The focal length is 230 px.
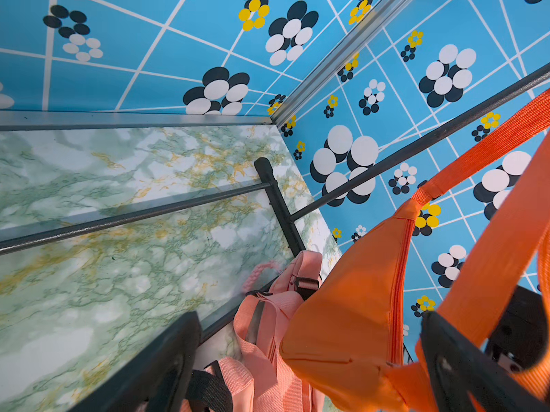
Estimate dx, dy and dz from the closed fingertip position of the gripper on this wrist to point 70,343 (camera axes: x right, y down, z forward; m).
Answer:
(-0.227, 0.091, 0.189)

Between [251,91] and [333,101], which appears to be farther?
[333,101]

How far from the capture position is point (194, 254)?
40.3 cm

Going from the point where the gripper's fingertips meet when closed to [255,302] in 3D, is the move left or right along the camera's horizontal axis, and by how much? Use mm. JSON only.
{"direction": "left", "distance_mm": 42}

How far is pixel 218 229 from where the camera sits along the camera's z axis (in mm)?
448

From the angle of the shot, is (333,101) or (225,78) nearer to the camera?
(225,78)

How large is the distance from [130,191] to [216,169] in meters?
0.160

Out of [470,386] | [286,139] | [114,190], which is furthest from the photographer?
[286,139]

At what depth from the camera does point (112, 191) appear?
14.42 inches

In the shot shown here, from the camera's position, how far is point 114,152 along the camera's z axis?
0.388 meters

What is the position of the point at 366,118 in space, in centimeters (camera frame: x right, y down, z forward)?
(24.9, -22.2, 58.3)

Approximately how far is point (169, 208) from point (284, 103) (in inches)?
18.22

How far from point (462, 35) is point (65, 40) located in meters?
0.668

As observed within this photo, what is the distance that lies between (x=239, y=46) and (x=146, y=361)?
47.7 cm

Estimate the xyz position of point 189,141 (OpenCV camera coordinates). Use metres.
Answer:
(-0.166, -0.124, 0.484)

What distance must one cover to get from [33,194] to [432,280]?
0.789 metres

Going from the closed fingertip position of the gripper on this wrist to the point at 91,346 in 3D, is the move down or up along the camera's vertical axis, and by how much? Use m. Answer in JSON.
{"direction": "down", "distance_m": 0.099}

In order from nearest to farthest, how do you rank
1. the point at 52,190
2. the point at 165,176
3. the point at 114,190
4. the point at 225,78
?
the point at 52,190, the point at 114,190, the point at 165,176, the point at 225,78

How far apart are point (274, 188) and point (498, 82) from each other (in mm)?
514

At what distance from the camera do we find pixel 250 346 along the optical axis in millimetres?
362

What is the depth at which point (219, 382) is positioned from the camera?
10.89 inches

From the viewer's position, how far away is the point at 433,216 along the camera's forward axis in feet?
1.787

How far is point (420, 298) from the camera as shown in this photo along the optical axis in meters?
0.619

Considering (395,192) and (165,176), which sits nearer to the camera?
(165,176)

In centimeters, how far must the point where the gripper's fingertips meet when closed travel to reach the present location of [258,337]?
29.8

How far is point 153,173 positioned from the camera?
413 millimetres

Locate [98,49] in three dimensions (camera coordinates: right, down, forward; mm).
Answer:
(-231, -195, 331)
